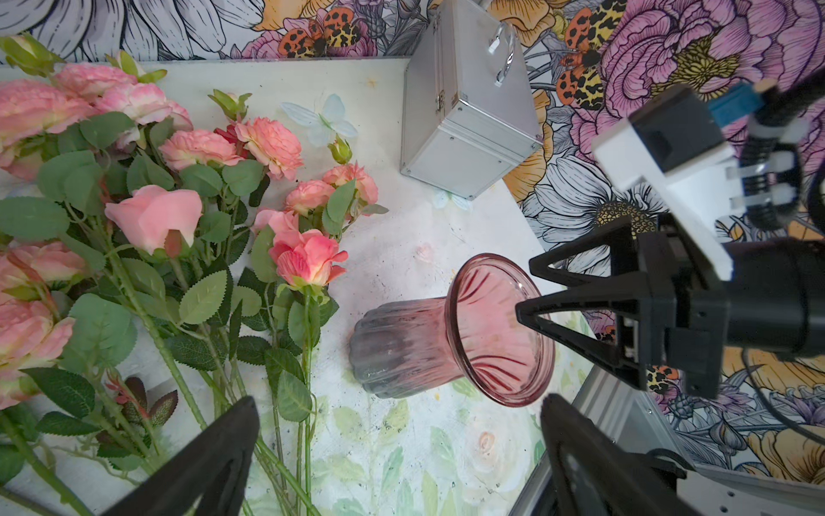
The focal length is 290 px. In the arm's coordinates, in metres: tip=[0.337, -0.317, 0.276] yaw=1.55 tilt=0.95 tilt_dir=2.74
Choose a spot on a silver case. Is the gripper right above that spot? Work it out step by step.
Silver case: at (471, 133)
Where the gripper would land: (299, 391)
Offset right in the image ≈ 0.188 m
Offset up in the image ≈ 0.314 m
Image right, in the arm's axes = (cos(yaw), sin(yaw)) = (cos(1.55), sin(1.55)) = (0.021, 1.000)
Image up, in the arm's axes = (-sin(yaw), cos(yaw)) = (-1.000, 0.021)
Move = offset right × image right + offset up × image up = 0.188 × (0.021, 1.000) + 0.314 × (-1.000, 0.021) = (-0.310, 0.195) m
Goal = tip + move = (0.337, -0.317) + (-0.310, 0.195) = (0.027, -0.122) m
Length of the move = √((-0.310)² + 0.195²) = 0.366 m
Lined up (within 0.02 m)? 0.366 ≥ 0.02, so no
